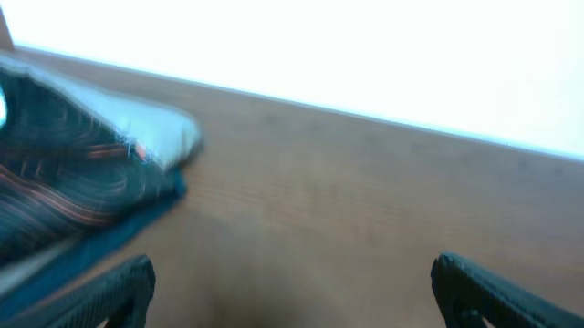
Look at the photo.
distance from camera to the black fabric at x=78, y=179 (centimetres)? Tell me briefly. I'd say 24.4 cm.
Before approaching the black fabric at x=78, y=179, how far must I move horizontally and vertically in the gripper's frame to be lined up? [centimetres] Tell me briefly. You'd move 17.9 cm to the left and 4.6 cm down.
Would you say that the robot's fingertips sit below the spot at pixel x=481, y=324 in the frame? No.
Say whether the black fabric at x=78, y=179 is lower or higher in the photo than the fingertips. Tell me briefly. In the photo, the black fabric at x=78, y=179 appears higher than the fingertips.
